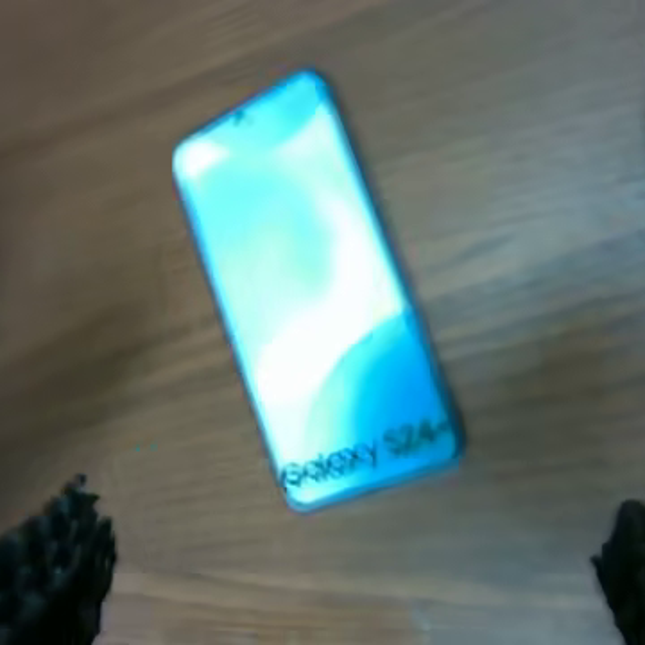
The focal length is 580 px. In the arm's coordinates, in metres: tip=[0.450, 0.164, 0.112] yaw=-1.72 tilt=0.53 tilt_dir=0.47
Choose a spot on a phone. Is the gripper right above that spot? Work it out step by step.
Phone: pixel (355, 411)
Spot straight below the gripper: (475, 416)
Error right in the image ~ -0.043 m
Error up in the image ~ 0.001 m
Image right, in the arm's axes = (cos(yaw), sin(yaw)) = (cos(-1.72), sin(-1.72)) = (-0.149, -0.989)
Image up, in the arm's axes = (-sin(yaw), cos(yaw)) = (0.989, -0.149)
Move = error right * image right + error up * image up = -0.043 * (-0.149, -0.989) + 0.001 * (0.989, -0.149) = (0.007, 0.042) m
Goal = tip + move = (0.450, 0.164) + (0.007, 0.042) = (0.457, 0.206) m
Distance to move = sqrt(0.007**2 + 0.042**2) = 0.043 m
Lined up (within 0.02 m)? 0.043 >= 0.02, so no
